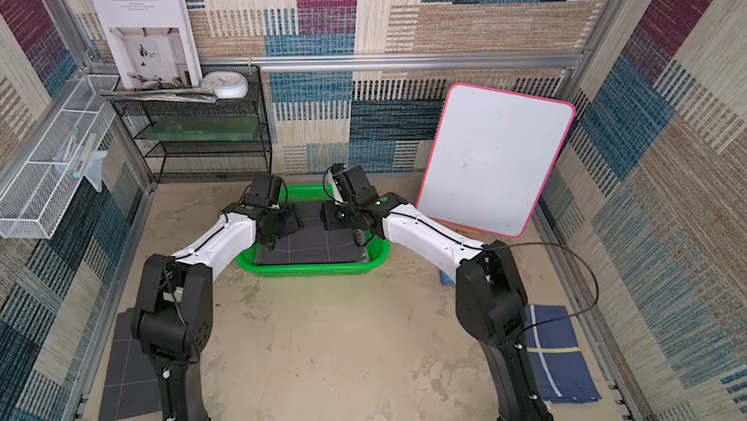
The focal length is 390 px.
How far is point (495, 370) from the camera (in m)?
0.633
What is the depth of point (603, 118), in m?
0.926
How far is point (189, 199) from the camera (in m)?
1.180
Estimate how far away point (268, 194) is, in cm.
79.1
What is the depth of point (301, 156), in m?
1.211
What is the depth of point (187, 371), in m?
0.564
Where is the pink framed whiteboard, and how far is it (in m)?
(495, 149), 0.940 m
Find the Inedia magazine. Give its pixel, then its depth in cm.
(155, 49), 84.6 cm
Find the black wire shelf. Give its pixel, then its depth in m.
(226, 140), 0.948 m
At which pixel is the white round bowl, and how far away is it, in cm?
(225, 85), 91.1 cm
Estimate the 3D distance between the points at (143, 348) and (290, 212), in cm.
43.1
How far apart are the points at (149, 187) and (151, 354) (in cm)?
80.0
